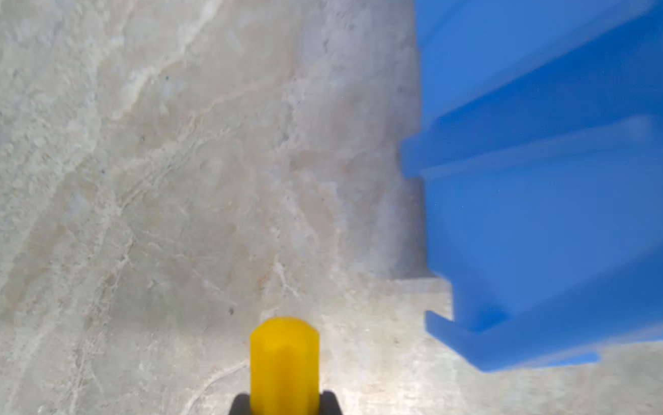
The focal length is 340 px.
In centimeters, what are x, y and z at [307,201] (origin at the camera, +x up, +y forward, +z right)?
(0.2, 15.1, -1.2)

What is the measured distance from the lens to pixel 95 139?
0.131 metres

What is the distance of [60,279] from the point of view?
12.8cm

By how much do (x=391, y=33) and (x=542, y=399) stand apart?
17.7 centimetres

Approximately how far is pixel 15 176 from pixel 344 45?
15.0 centimetres

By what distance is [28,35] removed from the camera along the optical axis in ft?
0.412

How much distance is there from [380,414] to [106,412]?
0.401 feet

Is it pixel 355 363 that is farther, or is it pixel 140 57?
pixel 355 363

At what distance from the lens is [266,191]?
0.147m

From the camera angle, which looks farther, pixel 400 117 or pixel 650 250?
pixel 400 117

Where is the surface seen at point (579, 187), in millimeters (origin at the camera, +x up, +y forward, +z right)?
(4, 76, 48)

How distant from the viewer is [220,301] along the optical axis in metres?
0.143

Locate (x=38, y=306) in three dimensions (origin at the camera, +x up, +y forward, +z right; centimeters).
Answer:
(-3.9, 12.6, -12.3)

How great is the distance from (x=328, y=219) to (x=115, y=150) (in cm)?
9.6

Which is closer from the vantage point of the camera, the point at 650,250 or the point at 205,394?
the point at 650,250

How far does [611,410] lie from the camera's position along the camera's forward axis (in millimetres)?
187

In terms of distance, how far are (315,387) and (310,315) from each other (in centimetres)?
7.0

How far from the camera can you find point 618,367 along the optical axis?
7.40 inches

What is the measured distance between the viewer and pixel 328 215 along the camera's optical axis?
0.503 ft

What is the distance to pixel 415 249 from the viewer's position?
16.2 centimetres

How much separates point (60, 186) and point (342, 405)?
6.03 inches
